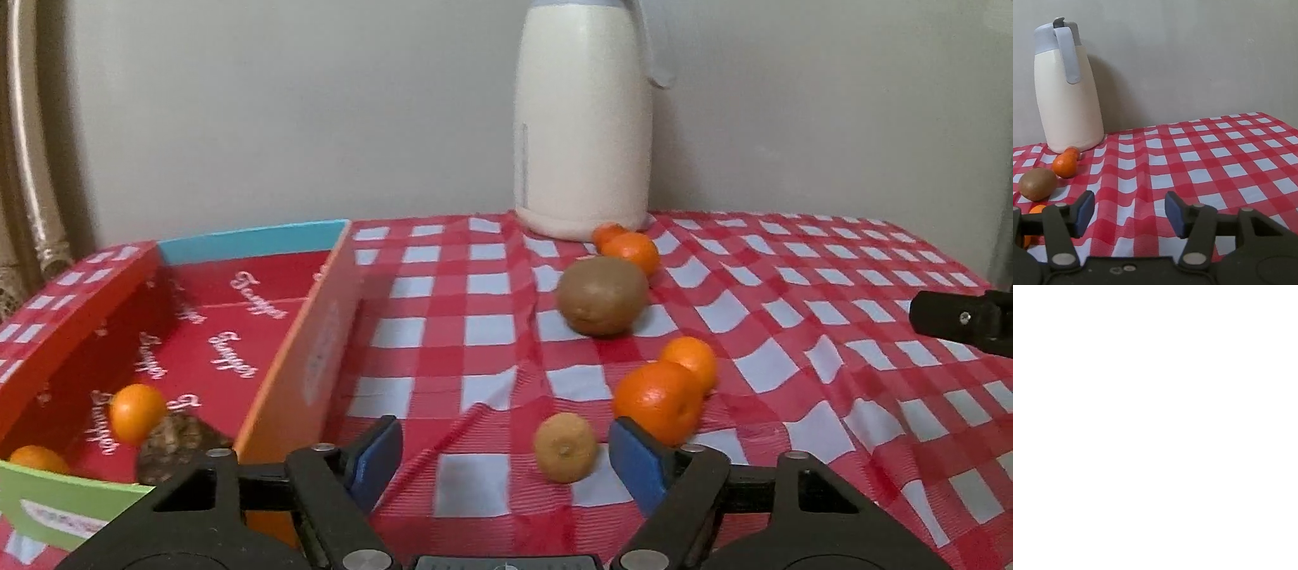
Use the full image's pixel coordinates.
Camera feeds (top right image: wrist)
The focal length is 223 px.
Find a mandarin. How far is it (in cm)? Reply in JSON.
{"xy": [1065, 165], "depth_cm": 34.2}
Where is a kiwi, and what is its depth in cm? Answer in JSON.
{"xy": [1037, 184], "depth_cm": 28.8}
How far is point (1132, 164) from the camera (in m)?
0.369
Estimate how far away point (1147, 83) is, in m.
0.536
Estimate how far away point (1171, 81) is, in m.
0.535
